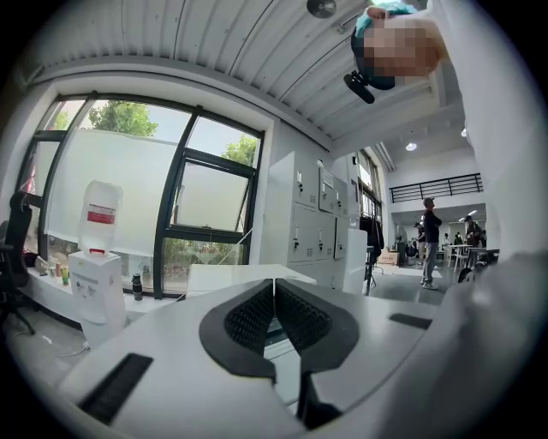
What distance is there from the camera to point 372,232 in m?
2.360

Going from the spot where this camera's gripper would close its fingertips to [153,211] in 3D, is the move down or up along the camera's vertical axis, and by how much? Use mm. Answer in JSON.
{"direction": "up", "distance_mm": 118}

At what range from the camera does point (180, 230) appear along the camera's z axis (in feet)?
3.653

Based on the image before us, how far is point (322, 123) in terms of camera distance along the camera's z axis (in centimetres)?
179.8

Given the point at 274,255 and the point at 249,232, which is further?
the point at 249,232

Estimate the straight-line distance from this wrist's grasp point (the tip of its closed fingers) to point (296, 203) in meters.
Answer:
0.901

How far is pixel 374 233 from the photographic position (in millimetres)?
2378

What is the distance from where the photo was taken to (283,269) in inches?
22.49

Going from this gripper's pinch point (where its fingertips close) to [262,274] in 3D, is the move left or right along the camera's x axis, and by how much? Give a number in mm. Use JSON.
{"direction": "left", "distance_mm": 50}

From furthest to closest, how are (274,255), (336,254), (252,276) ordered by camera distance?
(336,254)
(274,255)
(252,276)

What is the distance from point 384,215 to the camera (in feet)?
15.830

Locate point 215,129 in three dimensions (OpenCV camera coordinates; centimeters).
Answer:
(-75.9, -115.0, 141.8)

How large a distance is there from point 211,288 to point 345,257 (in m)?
1.484

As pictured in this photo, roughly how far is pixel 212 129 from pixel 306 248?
1.792 m

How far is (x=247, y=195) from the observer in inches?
65.01

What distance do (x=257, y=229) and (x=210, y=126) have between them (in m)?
1.464

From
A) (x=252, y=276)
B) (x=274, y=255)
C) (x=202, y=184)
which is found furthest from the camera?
(x=202, y=184)

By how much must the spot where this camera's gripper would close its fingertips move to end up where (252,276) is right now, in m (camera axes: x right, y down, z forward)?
(-0.084, 0.158, 0.327)

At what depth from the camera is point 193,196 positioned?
1354mm

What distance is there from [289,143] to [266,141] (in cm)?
32.3

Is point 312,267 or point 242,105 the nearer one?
point 312,267

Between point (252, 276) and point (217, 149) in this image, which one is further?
point (217, 149)

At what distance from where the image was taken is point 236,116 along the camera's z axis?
1433 mm

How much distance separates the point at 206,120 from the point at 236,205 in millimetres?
1220

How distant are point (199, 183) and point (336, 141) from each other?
94.38 inches

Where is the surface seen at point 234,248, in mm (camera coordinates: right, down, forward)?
(-466, 362, 1475)

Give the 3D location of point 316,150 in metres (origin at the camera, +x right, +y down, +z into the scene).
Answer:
(0.720, -1.129, 1.969)
